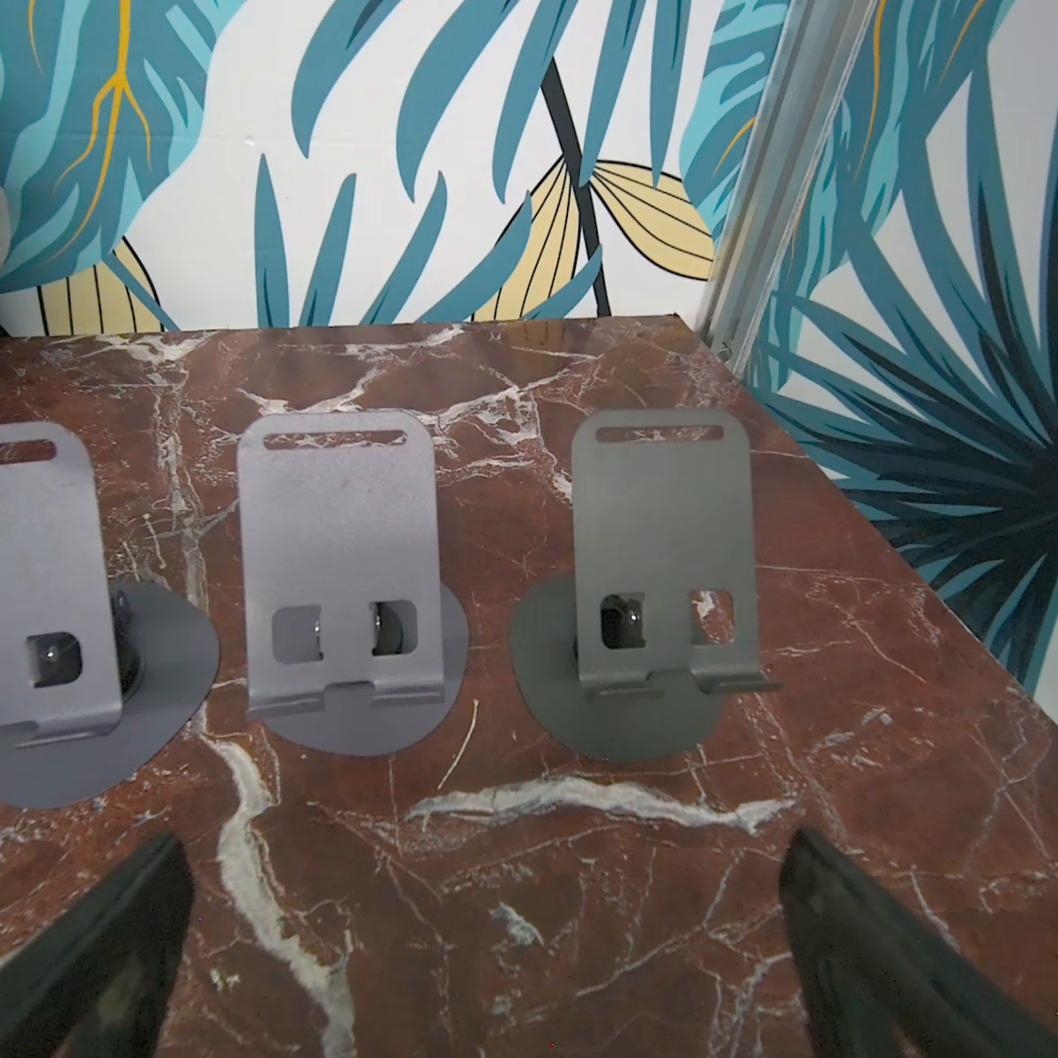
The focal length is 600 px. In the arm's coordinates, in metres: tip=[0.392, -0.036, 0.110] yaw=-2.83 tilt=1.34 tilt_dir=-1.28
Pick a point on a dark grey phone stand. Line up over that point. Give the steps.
Dark grey phone stand: at (627, 681)
Spot straight below the gripper: (458, 1027)
Offset right in the image ≈ 0.049 m
Offset up in the image ≈ 0.074 m
Image right, in the arm's axes = (cos(yaw), sin(yaw)) = (cos(-2.83), sin(-2.83)) = (-0.952, -0.307)
Image up, in the arm's axes = (-sin(yaw), cos(yaw)) = (0.307, -0.952)
Move = offset right × image right + offset up × image up = 0.049 × (-0.952, -0.307) + 0.074 × (0.307, -0.952) = (-0.024, -0.085) m
Goal = tip + move = (0.392, -0.036) + (-0.024, -0.085) = (0.368, -0.121) m
Length of the move = √((-0.024)² + (-0.085)²) = 0.088 m
Lined up to begin with (within 0.02 m)? 0.088 ≥ 0.02, so no
